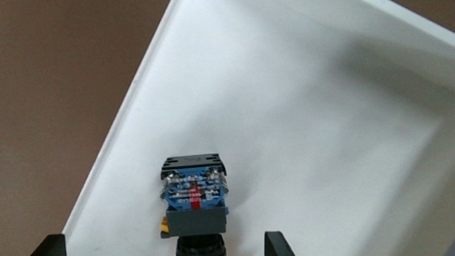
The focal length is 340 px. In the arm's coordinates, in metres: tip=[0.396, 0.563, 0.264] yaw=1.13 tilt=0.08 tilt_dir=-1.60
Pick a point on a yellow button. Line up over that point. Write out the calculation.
Yellow button: pixel (197, 206)
Spot straight below the gripper: (174, 202)
Error right in the image: about 0.014 m
Error up in the image: about -0.002 m
Image right, in the arm's axes = (cos(yaw), sin(yaw)) = (cos(1.13), sin(1.13)) = (0.427, 0.904)
Image up, in the arm's axes = (-sin(yaw), cos(yaw)) = (-0.904, 0.427)
Move = error right * image right + error up * image up = 0.014 * (0.427, 0.904) + (-0.002) * (-0.904, 0.427) = (0.008, 0.012) m
Target = tip + move = (0.396, 0.563) + (0.008, 0.012) = (0.404, 0.575) m
Distance to move = sqrt(0.008^2 + 0.012^2) = 0.014 m
Lined up to begin with (within 0.02 m)? 0.014 < 0.02, so yes
